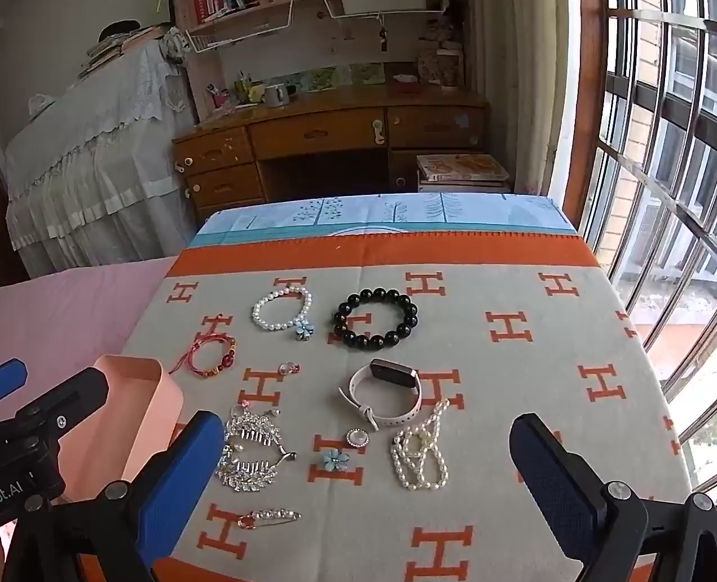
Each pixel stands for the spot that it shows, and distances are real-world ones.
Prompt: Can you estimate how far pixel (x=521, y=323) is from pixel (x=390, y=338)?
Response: Approx. 14.8 cm.

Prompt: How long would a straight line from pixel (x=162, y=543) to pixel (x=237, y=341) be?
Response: Approx. 34.1 cm.

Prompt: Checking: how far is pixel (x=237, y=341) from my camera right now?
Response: Approx. 38.4 cm.

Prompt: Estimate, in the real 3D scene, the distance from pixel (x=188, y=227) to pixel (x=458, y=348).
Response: Approx. 149.1 cm.

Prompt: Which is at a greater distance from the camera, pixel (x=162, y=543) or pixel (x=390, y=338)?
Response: Pixel (x=390, y=338).

